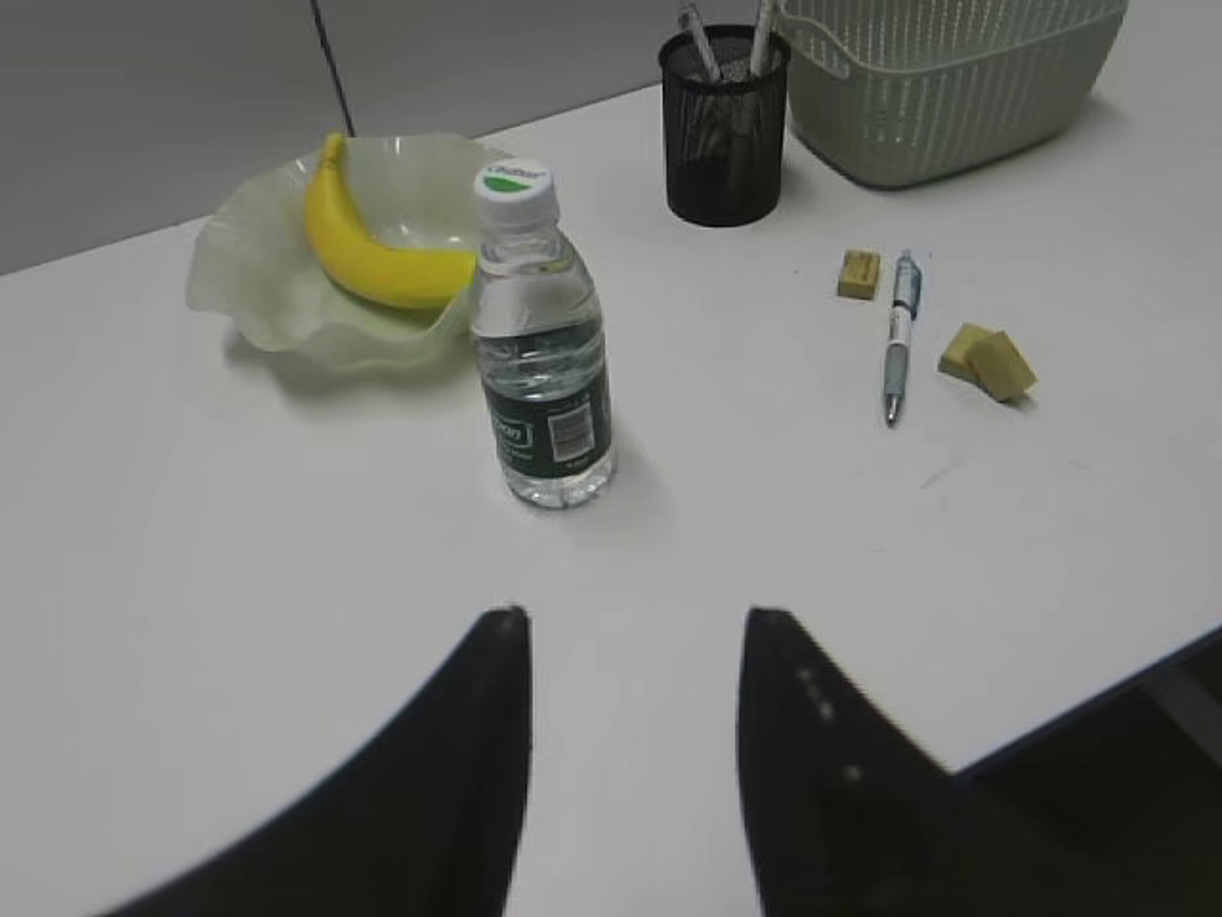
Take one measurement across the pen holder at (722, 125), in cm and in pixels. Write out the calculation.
Real size ≈ 7.4 cm
Edge pixels: (665, 126), (783, 126)
Apparent size = 783 - 665 = 118 px
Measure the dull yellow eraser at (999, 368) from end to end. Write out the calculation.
Real size ≈ 3.2 cm
Edge pixels: (981, 341), (1017, 395)
Apparent size = √((1017 - 981)² + (395 - 341)²) = 65 px
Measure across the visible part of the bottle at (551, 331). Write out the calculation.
Real size ≈ 5.3 cm
Edge pixels: (476, 342), (601, 324)
Apparent size = √((601 - 476)² + (342 - 324)²) = 126 px
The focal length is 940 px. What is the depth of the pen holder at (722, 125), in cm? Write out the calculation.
Distance from the camera = focal length × real size / apparent size = 940 × 7.4 / 118 = 58.9 cm
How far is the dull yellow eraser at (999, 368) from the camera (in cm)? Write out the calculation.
Distance from the camera = focal length × real size / apparent size = 940 × 3.2 / 65 = 46.3 cm
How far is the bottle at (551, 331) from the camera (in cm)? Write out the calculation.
Distance from the camera = focal length × real size / apparent size = 940 × 5.3 / 126 = 39.5 cm
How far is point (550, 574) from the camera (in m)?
0.43
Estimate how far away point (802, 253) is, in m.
0.59
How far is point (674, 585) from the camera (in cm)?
42.5
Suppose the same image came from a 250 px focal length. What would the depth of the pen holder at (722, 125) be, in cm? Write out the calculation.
Distance from the camera = focal length × real size / apparent size = 250 × 7.4 / 118 = 15.7 cm
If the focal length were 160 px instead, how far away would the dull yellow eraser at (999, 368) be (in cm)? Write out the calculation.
Distance from the camera = focal length × real size / apparent size = 160 × 3.2 / 65 = 7.9 cm
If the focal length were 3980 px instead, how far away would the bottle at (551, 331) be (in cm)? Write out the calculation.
Distance from the camera = focal length × real size / apparent size = 3980 × 5.3 / 126 = 167.4 cm
